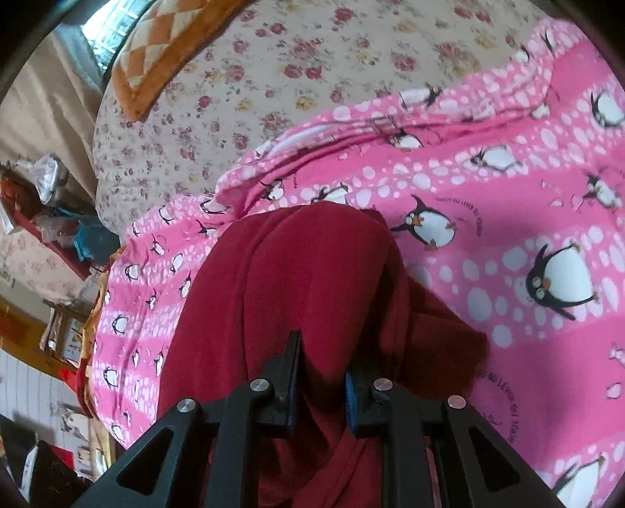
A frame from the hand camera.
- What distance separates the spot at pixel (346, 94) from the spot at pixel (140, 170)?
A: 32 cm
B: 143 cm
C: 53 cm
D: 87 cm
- C
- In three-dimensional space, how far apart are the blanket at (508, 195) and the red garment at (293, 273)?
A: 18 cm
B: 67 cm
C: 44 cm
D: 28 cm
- A
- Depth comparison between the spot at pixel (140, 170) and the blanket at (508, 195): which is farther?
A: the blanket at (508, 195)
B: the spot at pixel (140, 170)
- B
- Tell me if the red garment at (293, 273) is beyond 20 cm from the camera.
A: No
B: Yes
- A
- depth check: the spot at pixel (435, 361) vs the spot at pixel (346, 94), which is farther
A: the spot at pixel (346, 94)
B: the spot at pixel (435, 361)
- A
